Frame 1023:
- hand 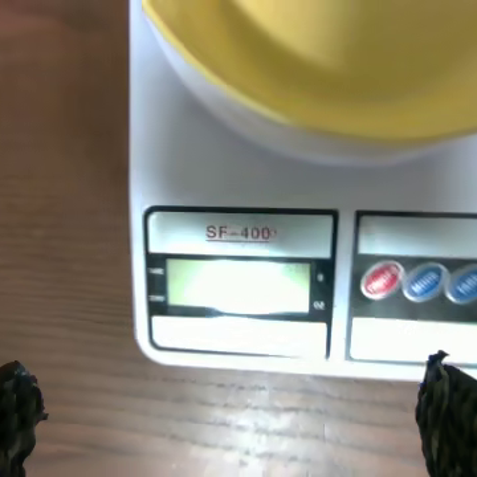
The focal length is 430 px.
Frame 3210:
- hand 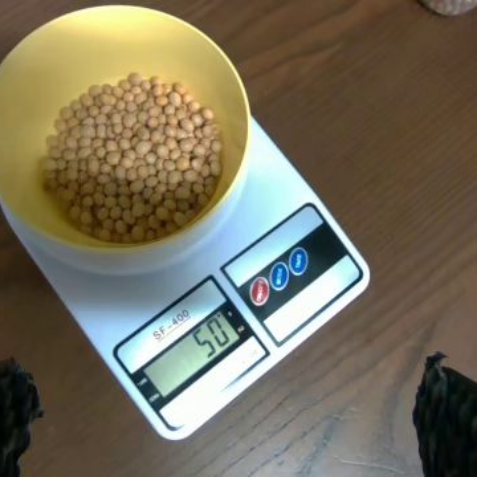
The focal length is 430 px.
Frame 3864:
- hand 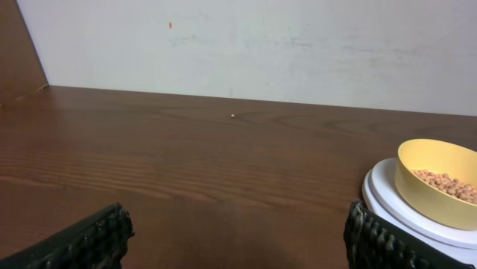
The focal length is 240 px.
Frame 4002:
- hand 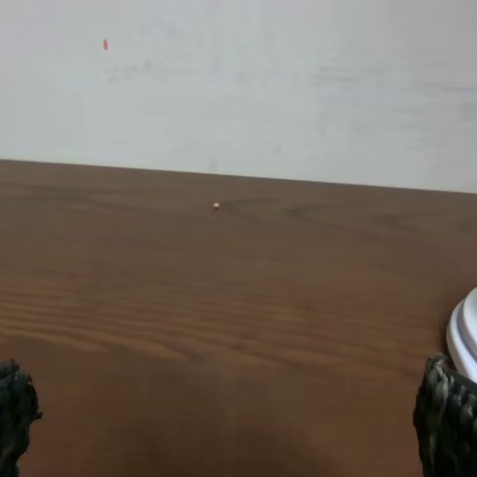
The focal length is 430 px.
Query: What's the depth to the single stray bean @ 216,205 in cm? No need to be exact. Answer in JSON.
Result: {"result_cm": 53}
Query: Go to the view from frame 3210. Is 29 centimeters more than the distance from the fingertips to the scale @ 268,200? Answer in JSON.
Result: {"result": true}
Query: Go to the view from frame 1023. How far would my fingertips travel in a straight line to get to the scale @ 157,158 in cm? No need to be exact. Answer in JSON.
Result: {"result_cm": 9}
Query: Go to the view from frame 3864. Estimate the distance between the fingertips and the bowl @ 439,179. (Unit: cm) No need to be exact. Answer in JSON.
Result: {"result_cm": 33}
